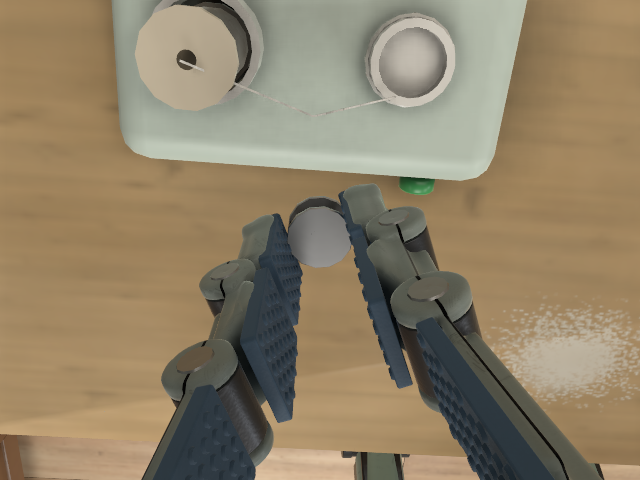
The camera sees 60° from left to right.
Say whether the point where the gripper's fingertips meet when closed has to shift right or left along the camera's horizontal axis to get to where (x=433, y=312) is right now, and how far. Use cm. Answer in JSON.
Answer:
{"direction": "right", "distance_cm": 2.1}

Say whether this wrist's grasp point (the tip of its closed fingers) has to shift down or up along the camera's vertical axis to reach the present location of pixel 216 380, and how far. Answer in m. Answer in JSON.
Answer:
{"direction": "down", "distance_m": 0.022}

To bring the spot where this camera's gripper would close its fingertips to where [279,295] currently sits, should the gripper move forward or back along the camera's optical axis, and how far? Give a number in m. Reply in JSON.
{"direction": "back", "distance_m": 0.018}

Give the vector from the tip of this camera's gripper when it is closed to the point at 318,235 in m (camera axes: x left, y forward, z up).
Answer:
(0.001, 0.013, 0.008)

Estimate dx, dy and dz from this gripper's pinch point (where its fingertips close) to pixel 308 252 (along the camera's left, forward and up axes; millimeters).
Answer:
(4, 16, 2)

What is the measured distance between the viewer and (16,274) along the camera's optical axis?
0.977 feet

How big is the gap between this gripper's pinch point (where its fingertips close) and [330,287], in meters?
0.14

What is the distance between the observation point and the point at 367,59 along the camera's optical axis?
20.8 centimetres

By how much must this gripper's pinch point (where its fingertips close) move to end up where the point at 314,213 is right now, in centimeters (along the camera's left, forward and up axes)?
(0.2, 1.0, 1.5)

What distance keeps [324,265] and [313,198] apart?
0.91 inches

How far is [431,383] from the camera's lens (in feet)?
0.37

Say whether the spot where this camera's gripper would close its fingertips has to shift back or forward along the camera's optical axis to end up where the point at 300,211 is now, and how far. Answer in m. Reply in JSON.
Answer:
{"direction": "forward", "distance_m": 0.021}

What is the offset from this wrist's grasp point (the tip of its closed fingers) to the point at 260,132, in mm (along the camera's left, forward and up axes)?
(24, 53, 49)

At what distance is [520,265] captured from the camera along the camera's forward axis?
301 mm

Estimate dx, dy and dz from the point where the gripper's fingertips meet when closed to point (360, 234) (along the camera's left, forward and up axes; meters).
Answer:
(-0.011, -0.017, 0.008)

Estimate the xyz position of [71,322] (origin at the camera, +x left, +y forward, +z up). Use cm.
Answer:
(13.8, 31.1, -4.6)

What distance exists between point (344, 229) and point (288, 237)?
1.9cm

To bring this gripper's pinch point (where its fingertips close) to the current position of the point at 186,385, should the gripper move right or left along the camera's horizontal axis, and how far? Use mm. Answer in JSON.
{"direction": "left", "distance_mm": 27}

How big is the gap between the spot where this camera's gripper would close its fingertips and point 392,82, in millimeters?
82

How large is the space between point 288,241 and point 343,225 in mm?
19
